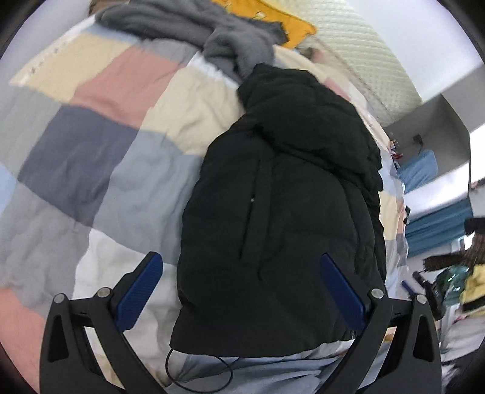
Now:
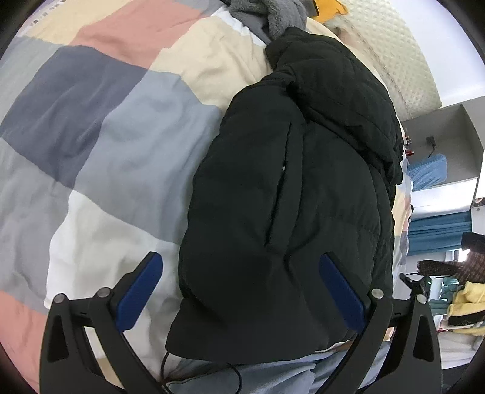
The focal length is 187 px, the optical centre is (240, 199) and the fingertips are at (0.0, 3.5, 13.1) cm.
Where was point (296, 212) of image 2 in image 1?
[265, 232]
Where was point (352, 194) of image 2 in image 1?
[319, 210]
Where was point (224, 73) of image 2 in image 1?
[201, 123]
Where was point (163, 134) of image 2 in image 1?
[157, 184]
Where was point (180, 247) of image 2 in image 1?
[177, 267]
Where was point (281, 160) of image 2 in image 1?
[249, 193]
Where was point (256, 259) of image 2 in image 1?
[233, 272]
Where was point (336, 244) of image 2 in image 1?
[305, 255]
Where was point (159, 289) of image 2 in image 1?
[163, 301]
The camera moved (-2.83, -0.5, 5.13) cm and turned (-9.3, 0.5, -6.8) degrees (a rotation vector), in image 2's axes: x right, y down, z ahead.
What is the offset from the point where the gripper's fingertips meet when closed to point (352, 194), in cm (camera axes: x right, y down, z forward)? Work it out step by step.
Match in image 1: (319, 210)
Lens distortion: too large to triangulate
Depth ≈ 20.8 cm
Right of the camera ≈ 14.4 cm
Down from the camera ≈ -0.6 cm
From the fingertips = (right, down, depth) − fingertips = (14.4, -0.6, 20.8) − (0.0, 3.5, 13.1) = (14.4, -4.1, 7.7) cm
If I closed now, would that point be between the fingertips? no
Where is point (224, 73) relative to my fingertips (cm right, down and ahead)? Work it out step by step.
Match in image 1: (201, 123)
Lens distortion: too large to triangulate
Depth ≈ 21.0 cm
Right of the camera ≈ -2.2 cm
Down from the camera ≈ -17.0 cm
From the fingertips = (right, down, depth) − fingertips = (-2.2, -17.0, 21.0) − (0.0, 3.5, 13.1) = (-2.2, -20.5, 7.9) cm
If I closed now, would that point be between the fingertips? no
